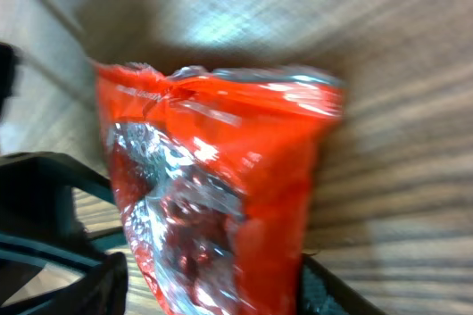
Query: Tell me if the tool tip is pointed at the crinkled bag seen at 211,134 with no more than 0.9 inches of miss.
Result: no
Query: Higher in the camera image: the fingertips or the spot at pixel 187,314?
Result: the fingertips
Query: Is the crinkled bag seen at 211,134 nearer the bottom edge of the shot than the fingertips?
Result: no
